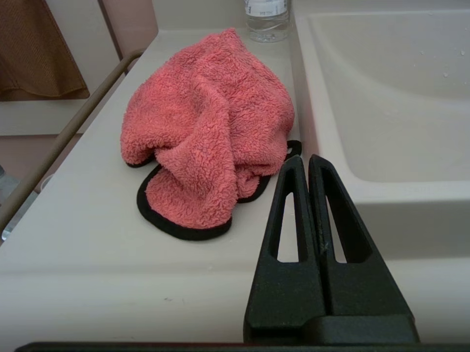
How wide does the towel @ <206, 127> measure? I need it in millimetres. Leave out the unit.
141

